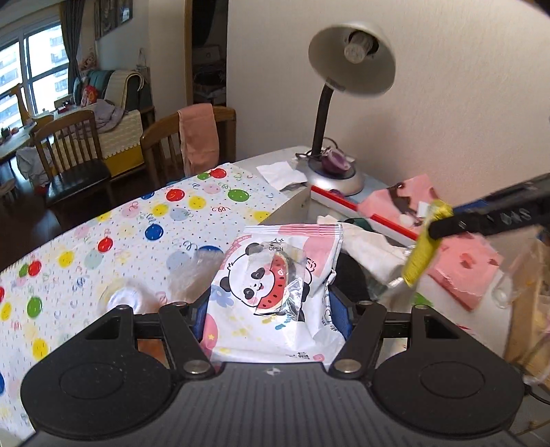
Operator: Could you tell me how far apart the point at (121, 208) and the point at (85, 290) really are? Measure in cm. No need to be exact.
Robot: 22
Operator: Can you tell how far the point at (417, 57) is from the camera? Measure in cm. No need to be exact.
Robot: 44
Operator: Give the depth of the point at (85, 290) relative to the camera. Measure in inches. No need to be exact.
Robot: 13
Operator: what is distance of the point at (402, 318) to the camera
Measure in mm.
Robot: 85
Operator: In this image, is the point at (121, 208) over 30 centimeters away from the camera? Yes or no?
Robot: Yes.
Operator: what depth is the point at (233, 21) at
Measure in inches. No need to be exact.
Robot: 30
